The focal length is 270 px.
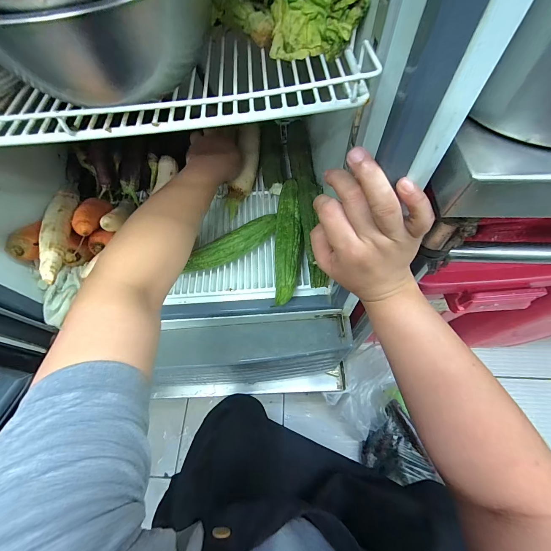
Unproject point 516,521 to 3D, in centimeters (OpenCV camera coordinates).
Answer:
(18.7, 19.0, 21.1)

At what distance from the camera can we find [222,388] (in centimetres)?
72.2

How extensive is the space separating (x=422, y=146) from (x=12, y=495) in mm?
309

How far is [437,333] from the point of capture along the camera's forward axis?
265 mm

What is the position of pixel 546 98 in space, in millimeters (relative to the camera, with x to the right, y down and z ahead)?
(185, -121, 187)

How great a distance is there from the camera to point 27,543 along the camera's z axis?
0.409 feet

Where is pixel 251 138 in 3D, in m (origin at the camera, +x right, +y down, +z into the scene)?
(-0.049, -0.277, 0.551)

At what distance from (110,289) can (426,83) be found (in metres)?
0.28

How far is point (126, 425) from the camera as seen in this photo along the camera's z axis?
19.3cm

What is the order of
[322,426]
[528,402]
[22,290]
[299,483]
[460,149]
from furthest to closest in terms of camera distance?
1. [528,402]
2. [322,426]
3. [299,483]
4. [22,290]
5. [460,149]

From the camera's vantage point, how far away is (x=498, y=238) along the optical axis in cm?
42.5

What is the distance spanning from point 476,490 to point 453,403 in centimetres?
7.0

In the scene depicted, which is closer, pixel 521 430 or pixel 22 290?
pixel 521 430

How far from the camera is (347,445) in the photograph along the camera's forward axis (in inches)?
31.65

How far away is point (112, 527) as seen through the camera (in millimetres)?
146

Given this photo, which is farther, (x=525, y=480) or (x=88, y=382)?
(x=525, y=480)

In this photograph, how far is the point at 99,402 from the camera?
0.19 meters

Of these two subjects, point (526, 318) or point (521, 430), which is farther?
point (526, 318)

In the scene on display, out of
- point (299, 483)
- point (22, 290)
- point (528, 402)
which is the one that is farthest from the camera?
point (528, 402)

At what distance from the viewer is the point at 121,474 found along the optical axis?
17.1 centimetres

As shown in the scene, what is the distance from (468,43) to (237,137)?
0.47 metres

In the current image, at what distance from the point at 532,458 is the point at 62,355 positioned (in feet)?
1.28

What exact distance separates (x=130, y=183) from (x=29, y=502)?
17.82 inches
